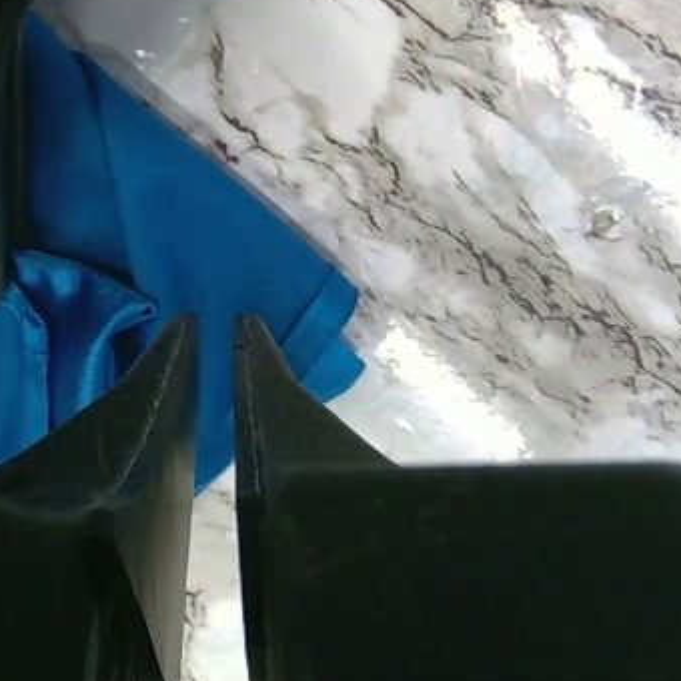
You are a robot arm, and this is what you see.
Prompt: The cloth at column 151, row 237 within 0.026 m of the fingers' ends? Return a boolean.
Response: false

